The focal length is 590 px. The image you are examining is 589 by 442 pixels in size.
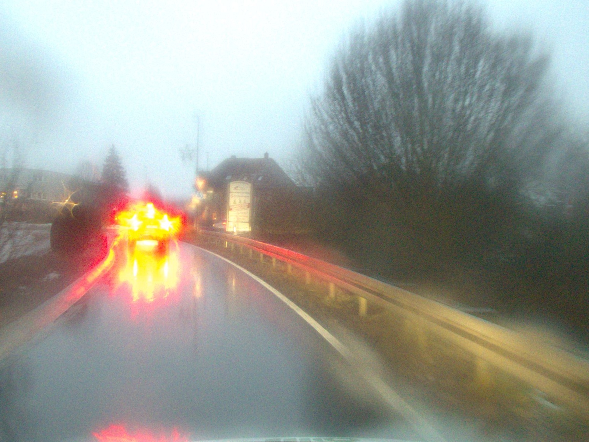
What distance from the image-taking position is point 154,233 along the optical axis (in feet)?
91.5

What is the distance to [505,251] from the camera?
848 inches

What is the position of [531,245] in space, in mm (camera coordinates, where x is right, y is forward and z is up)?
(8513, 21596, -833)

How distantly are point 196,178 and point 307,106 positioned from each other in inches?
1099

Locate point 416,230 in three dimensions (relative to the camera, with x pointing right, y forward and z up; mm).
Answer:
(3062, 14962, -223)

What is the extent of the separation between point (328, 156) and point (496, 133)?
12.7 feet

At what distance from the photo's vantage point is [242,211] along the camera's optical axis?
1092 inches

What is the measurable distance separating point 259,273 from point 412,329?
8185 millimetres

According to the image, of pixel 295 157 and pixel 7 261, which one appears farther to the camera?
pixel 295 157

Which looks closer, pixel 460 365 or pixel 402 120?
pixel 460 365

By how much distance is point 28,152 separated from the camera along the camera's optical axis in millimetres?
9533

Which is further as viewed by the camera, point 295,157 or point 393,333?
point 295,157

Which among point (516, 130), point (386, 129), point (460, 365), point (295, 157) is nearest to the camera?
point (460, 365)

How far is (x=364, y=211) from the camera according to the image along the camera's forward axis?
14729 mm

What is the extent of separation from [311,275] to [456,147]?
412 centimetres

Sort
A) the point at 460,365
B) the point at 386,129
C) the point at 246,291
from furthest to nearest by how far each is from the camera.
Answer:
the point at 246,291
the point at 386,129
the point at 460,365

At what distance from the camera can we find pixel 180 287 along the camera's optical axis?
41.8m

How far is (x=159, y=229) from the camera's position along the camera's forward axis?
2799 cm

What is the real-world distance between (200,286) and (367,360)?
120ft

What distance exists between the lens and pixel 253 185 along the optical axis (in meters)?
27.9

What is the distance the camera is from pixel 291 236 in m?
23.4

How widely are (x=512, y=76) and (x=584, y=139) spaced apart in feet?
37.2

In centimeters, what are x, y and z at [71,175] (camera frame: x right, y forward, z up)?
(-935, 2469, 183)
